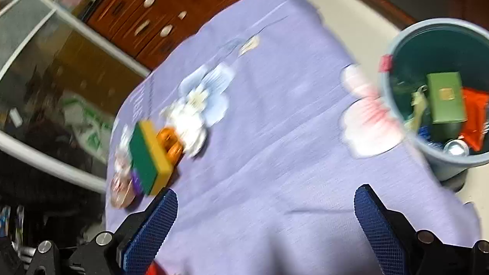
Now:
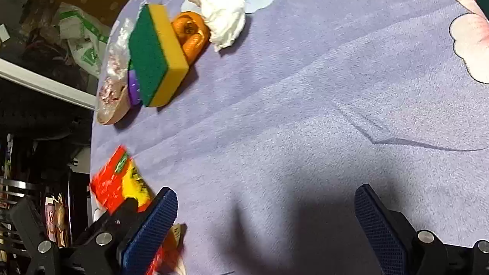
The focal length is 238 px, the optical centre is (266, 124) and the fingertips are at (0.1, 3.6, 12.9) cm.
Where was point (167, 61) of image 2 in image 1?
[157, 167]
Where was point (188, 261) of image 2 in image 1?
out of view
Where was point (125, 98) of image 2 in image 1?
[131, 188]
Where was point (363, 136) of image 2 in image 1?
[278, 210]
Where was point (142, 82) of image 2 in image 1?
[142, 178]
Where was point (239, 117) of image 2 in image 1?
[207, 203]
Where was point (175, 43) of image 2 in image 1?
[161, 152]
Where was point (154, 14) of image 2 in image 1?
[144, 130]
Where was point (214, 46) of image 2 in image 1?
[187, 155]
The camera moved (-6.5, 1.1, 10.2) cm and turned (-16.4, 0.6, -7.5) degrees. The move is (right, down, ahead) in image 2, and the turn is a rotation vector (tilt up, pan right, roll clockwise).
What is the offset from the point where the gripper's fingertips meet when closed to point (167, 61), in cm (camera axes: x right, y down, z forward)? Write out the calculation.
Match in image 1: (157, 167)
Lens distortion: too large to triangulate
Estimated depth ≈ 21.4 cm
Right of the camera ≈ -9.7 cm
Down from the camera ≈ -6.2 cm
From the fingertips = (right, down, depth) - fingertips = (-9.7, -6.2, 21.4) - (0.1, 3.6, 12.9) = (-9.8, -9.8, 8.5) cm
Would the fingertips close on that exact spot? no
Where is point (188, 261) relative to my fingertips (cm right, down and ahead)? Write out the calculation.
Match in image 1: out of view, so can't triangulate
Estimated depth ≈ 19.9 cm
Right of the camera ≈ -7.7 cm
Down from the camera ≈ 13.6 cm
From the fingertips = (right, down, depth) - fingertips = (-7.7, 13.6, 19.9) - (0.1, 3.6, 12.9) = (-7.8, 10.0, 7.0) cm
Would the fingertips close on that exact spot? no
